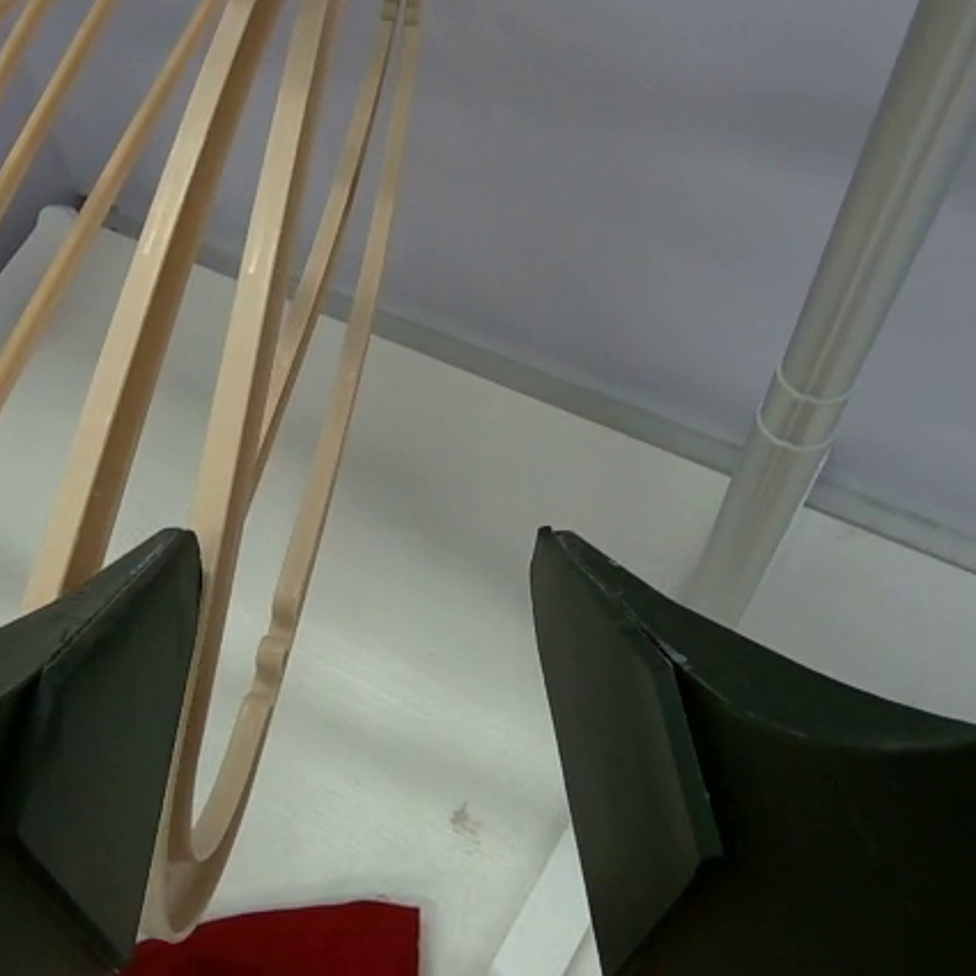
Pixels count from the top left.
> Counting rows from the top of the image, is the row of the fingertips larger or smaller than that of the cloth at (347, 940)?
smaller
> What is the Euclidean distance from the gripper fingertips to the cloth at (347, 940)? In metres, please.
0.347
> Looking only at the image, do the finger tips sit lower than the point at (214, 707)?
no
